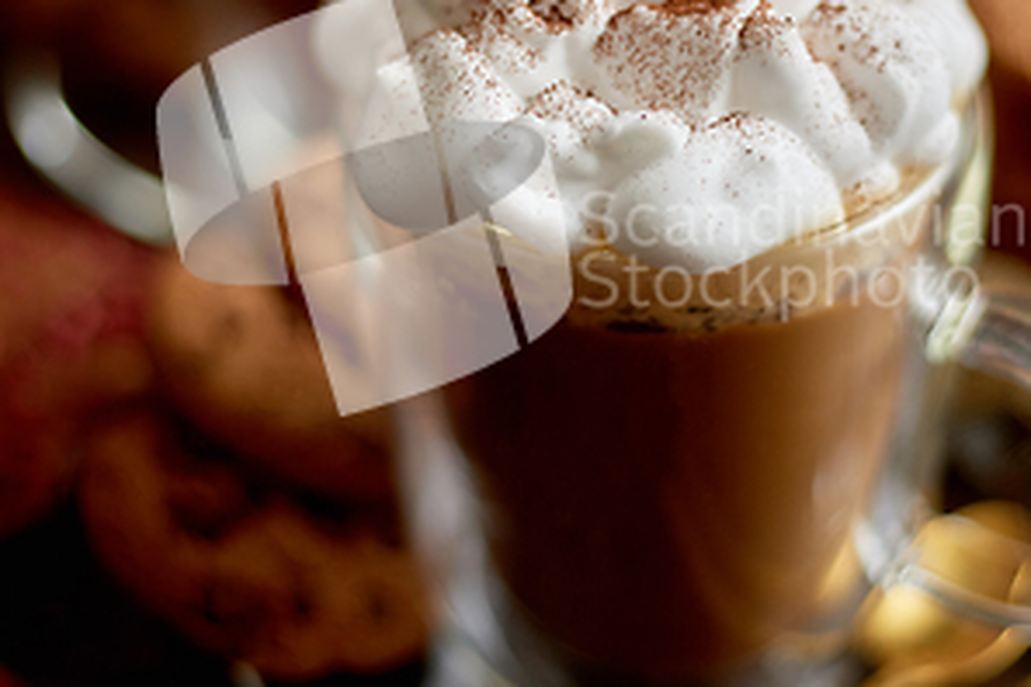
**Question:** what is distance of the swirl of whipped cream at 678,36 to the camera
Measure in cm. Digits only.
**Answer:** 28.3

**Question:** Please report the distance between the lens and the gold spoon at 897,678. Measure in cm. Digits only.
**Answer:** 32.5

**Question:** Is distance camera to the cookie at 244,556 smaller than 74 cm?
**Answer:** Yes.

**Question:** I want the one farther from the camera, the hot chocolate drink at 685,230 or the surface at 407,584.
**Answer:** surface at 407,584

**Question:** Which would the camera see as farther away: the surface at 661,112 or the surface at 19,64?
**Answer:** surface at 19,64

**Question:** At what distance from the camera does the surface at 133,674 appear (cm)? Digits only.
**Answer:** 32.6

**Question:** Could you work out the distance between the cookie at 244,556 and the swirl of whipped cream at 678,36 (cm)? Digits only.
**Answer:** 9.7

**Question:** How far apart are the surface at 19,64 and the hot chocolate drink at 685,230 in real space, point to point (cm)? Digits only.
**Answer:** 20.0

